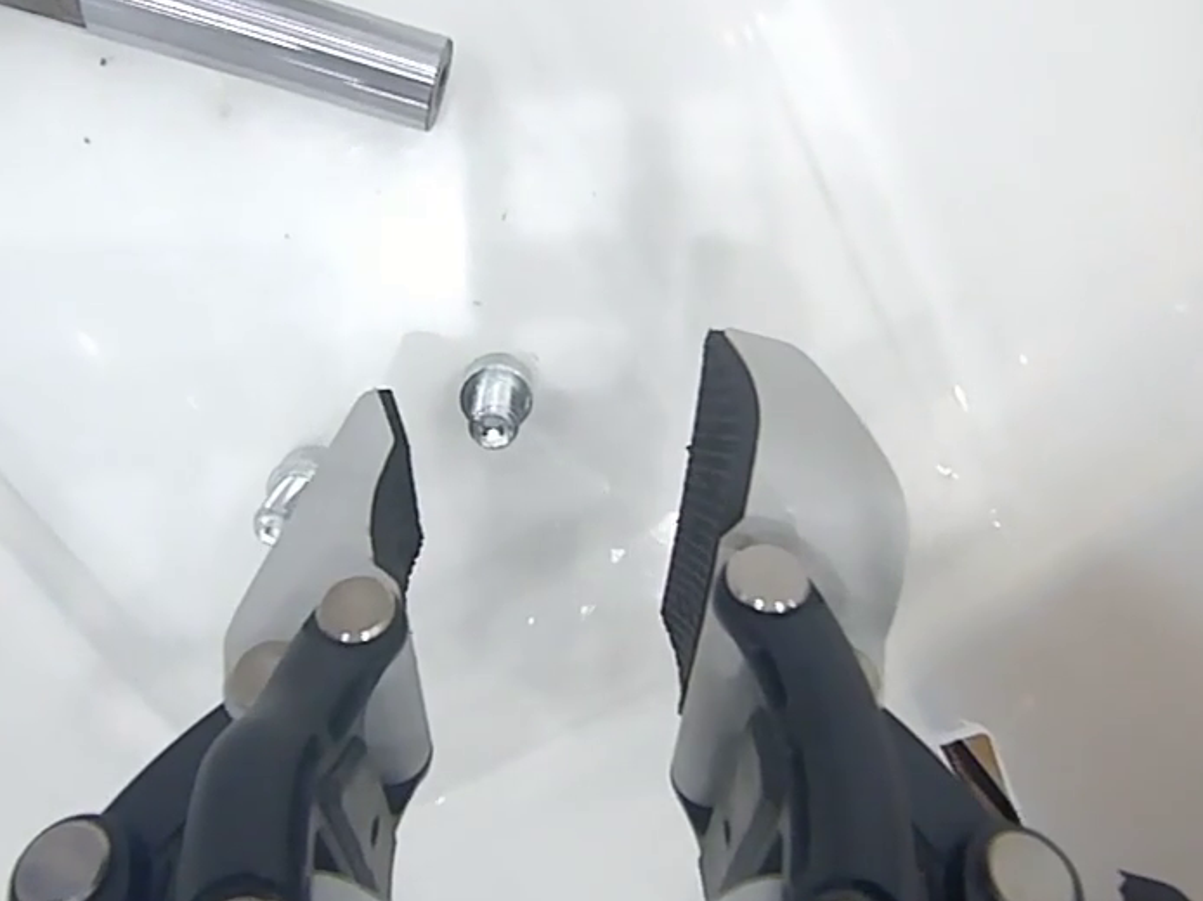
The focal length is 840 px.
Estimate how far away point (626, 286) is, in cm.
15.2
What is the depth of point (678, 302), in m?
0.15
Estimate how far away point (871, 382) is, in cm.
15.9
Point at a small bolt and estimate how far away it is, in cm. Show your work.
Position in the image: (494, 401)
Edge pixels: (497, 354), (497, 449)
Size in the image = 449 - 354 = 95 px
True size: about 1.7 cm
Distance = focal length * true size / size in the image = 840 * 1.7 / 95 = 15.0 cm
